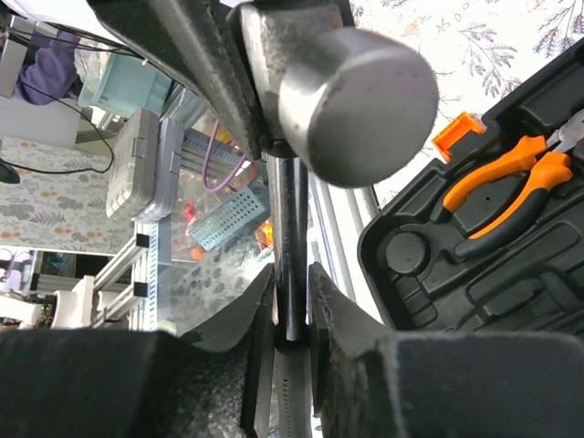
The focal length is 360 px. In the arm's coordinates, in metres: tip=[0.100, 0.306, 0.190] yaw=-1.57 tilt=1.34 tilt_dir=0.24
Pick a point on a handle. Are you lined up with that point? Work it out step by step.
Handle: pixel (550, 172)
Spot straight below the gripper: (464, 307)
Gap right in the image ~ 0.074 m
Gap up in the image ~ 0.076 m
Image right, in the arm's axes = (cos(yaw), sin(yaw)) = (cos(-1.57), sin(-1.57)) = (0.001, -1.000)
Image up, in the arm's axes = (-sin(yaw), cos(yaw)) = (1.000, 0.001)
Move = gap right * image right + gap up * image up = 0.074 * (0.001, -1.000) + 0.076 * (1.000, 0.001) = (0.076, -0.074) m
New position = tip + move = (0.100, 0.306) + (0.076, -0.074) = (0.176, 0.232) m
Distance to move = sqrt(0.076**2 + (-0.074)**2) = 0.106 m
Lined up (within 0.02 m)? 0.106 >= 0.02, so no
